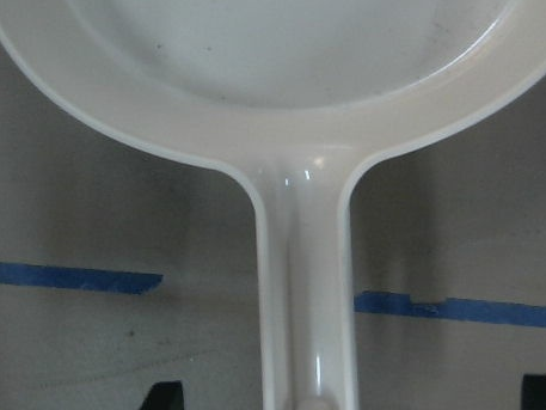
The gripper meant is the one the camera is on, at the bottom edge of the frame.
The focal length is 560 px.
How far the fingers are from the handle at (300, 201)?
7.1 cm
